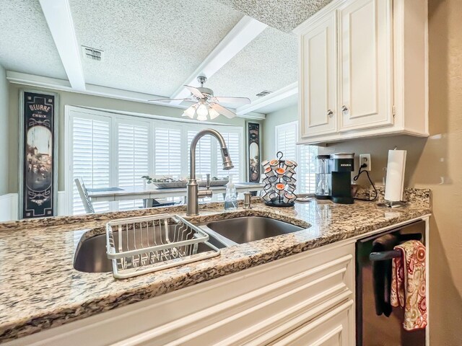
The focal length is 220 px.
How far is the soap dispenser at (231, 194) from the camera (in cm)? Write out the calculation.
Opposite edges: (230, 174), (230, 210)
Actual size ~ 21.6 cm
Size in the image = 210 - 174 = 36 px
Distance = focal length * actual size / size in the image = 220 * 21.6 / 36 = 132.0 cm
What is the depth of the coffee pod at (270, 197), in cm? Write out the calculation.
Opposite edges: (262, 199), (277, 194)
Actual size ~ 10.6 cm
Size in the image = sqrt((277 - 262)**2 + (199 - 194)**2) = 16 px
Distance = focal length * actual size / size in the image = 220 * 10.6 / 16 = 145.8 cm
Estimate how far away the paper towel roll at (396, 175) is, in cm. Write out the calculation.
Opposite edges: (397, 149), (393, 202)
Actual size ~ 30.7 cm
Size in the image = sqrt((397 - 393)**2 + (202 - 149)**2) = 53 px
Distance = focal length * actual size / size in the image = 220 * 30.7 / 53 = 127.4 cm
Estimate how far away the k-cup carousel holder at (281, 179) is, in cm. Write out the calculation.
Opposite edges: (279, 151), (279, 206)
Actual size ~ 37.5 cm
Size in the image = 206 - 151 = 55 px
Distance = focal length * actual size / size in the image = 220 * 37.5 / 55 = 150.0 cm
